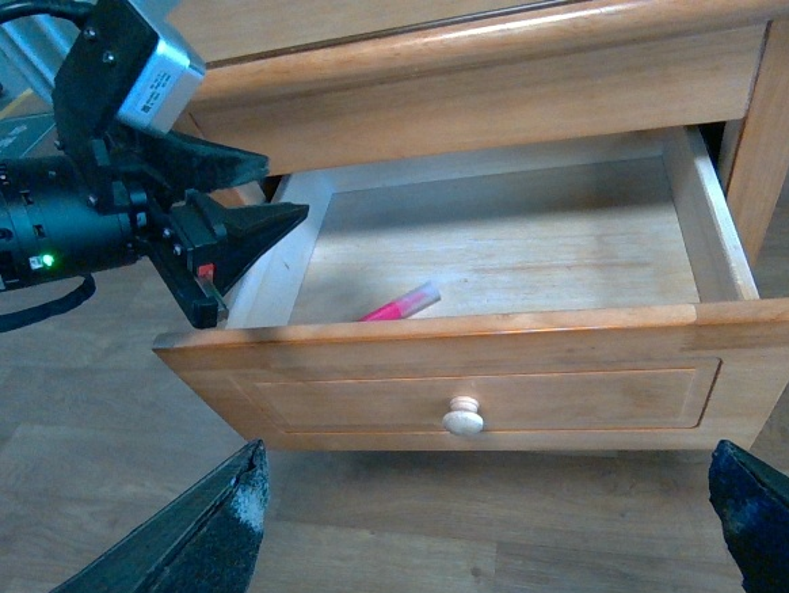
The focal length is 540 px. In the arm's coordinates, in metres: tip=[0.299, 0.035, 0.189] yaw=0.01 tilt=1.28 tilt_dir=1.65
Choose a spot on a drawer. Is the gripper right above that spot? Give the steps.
Drawer: pixel (542, 399)
Spot straight below the gripper: below the picture
Offset right in the picture ≈ 0.016 m
Offset up in the picture ≈ 0.139 m
Picture right, in the arm's axes = (cos(yaw), sin(yaw)) = (cos(0.01), sin(0.01)) = (1.000, 0.010)
Picture up, in the arm's axes = (-sin(yaw), cos(yaw)) = (-0.010, 1.000)
Move = offset right * picture right + offset up * picture up = 0.016 * (1.000, 0.010) + 0.139 * (-0.010, 1.000) = (0.015, 0.139) m
Target = tip + move = (0.299, 0.035) + (0.015, 0.139) = (0.314, 0.174) m
Distance to move = sqrt(0.015^2 + 0.139^2) = 0.140 m
Lined up (within 0.02 m)? 0.140 >= 0.02, so no
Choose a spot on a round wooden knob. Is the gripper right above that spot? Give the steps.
Round wooden knob: pixel (464, 419)
Spot straight below the gripper: below the picture
Offset right in the picture ≈ -0.031 m
Offset up in the picture ≈ 0.127 m
Picture right, in the arm's axes = (cos(yaw), sin(yaw)) = (cos(0.01), sin(0.01)) = (1.000, 0.010)
Picture up, in the arm's axes = (-sin(yaw), cos(yaw)) = (-0.010, 1.000)
Move = offset right * picture right + offset up * picture up = -0.031 * (1.000, 0.010) + 0.127 * (-0.010, 1.000) = (-0.032, 0.127) m
Target = tip + move = (0.299, 0.035) + (-0.032, 0.127) = (0.267, 0.162) m
Distance to move = sqrt((-0.032)^2 + 0.127^2) = 0.131 m
Lined up (within 0.02 m)? 0.131 >= 0.02, so no
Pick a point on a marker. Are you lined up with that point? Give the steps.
Marker: pixel (396, 305)
Spot straight below the gripper: below the picture
Offset right in the picture ≈ -0.088 m
Offset up in the picture ≈ 0.265 m
Picture right, in the arm's axes = (cos(yaw), sin(yaw)) = (cos(0.01), sin(0.01)) = (1.000, 0.010)
Picture up, in the arm's axes = (-sin(yaw), cos(yaw)) = (-0.010, 1.000)
Move = offset right * picture right + offset up * picture up = -0.088 * (1.000, 0.010) + 0.265 * (-0.010, 1.000) = (-0.091, 0.264) m
Target = tip + move = (0.299, 0.035) + (-0.091, 0.264) = (0.208, 0.299) m
Distance to move = sqrt((-0.091)^2 + 0.264^2) = 0.279 m
Lined up (within 0.02 m)? 0.279 >= 0.02, so no
